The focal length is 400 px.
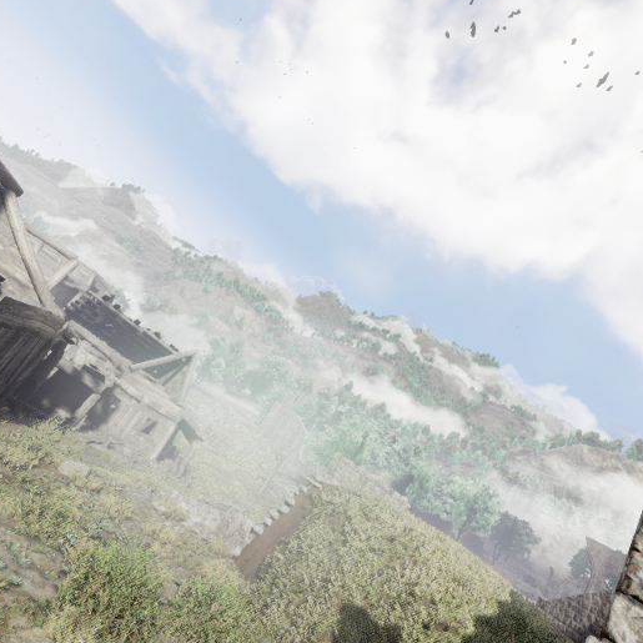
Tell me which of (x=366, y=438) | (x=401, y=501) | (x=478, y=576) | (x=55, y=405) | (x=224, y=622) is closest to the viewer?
(x=224, y=622)

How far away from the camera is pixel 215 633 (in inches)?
284

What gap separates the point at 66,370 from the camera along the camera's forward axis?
62.8 feet

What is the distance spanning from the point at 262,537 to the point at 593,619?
81.2 ft

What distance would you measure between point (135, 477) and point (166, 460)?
10.8 metres

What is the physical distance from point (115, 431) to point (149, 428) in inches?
130

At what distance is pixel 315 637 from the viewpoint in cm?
794

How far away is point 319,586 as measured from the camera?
9118 mm

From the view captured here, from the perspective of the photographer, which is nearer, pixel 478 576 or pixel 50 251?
pixel 478 576

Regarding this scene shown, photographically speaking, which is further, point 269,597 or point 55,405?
point 55,405

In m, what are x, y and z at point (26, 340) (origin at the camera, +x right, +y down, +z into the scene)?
(-9.10, 0.56, 13.01)

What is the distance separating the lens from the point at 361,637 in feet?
25.9

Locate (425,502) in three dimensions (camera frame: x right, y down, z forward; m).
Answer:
(13.71, 23.54, 52.37)

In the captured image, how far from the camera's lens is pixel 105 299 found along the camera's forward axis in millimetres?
26271

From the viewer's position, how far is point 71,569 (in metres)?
7.23

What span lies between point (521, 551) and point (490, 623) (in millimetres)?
61997

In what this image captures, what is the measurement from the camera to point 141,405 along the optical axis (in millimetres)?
23152

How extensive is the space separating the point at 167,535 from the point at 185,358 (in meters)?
19.4

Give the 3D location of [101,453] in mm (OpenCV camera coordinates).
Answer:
(-9851, 5951, 18939)

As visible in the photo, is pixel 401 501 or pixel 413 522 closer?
pixel 413 522

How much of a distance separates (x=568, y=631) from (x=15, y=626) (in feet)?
102

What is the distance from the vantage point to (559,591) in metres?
51.4

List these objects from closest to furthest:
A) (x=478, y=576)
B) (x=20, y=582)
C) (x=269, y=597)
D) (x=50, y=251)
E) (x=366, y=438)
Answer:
(x=20, y=582) < (x=269, y=597) < (x=478, y=576) < (x=50, y=251) < (x=366, y=438)
